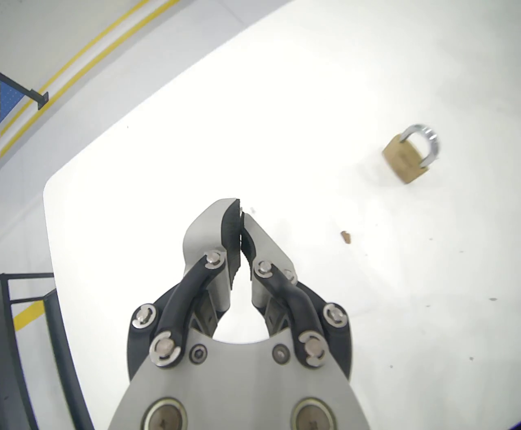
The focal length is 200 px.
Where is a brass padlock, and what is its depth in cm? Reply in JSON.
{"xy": [404, 159], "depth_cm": 18.5}
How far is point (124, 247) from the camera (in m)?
0.28
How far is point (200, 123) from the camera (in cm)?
28.6
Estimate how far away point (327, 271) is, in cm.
20.7
